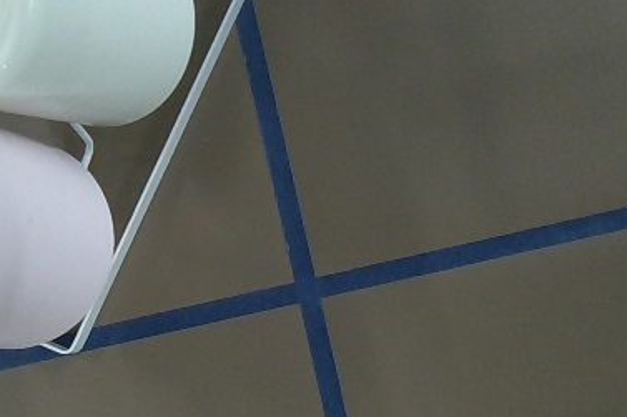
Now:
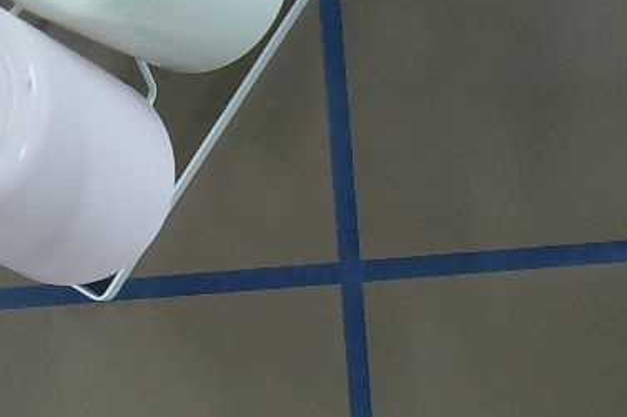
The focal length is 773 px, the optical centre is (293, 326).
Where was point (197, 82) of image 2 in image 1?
[131, 131]
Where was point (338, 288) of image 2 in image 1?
[298, 307]
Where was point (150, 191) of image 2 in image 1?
[89, 246]
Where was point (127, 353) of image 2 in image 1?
[102, 400]
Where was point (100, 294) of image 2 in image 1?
[68, 348]
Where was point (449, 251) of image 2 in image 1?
[400, 256]
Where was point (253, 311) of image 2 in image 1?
[219, 342]
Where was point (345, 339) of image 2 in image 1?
[311, 356]
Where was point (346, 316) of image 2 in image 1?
[309, 333]
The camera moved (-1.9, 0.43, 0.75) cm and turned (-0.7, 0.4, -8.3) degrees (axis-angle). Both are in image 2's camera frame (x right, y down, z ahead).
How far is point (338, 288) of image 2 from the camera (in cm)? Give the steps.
Match in image 1: (298, 307)
Lens distortion: small
Without the rotation = (298, 307) rotated by (0.7, -0.4, 8.3) degrees = (296, 298)
Shift in x = 296 − 338 = -42 px
Pixels from centre = 296 − 293 = 3 px
Depth = (focal length × move right − pixels from centre × move ahead) / shift = (773 × (-1.9) − 3 × 0.75) / (-42) = (-1468.7 − 2.25) / (-42) = -1470.95 / (-42) = 35.0 cm
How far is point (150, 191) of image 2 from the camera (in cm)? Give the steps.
Match in image 1: (89, 246)
Lens distortion: small
Without the rotation = (89, 246) rotated by (0.7, -0.4, 8.3) degrees = (97, 207)
Shift in x = 97 − 150 = -53 px
Pixels from centre = 97 − 293 = -196 px
Depth = (focal length × move right − pixels from centre × move ahead) / shift = (773 × (-1.9) − (-196) × 0.75) / (-53) = (-1468.7 − (-147)) / (-53) = -1321.7 / (-53) = 24.9 cm
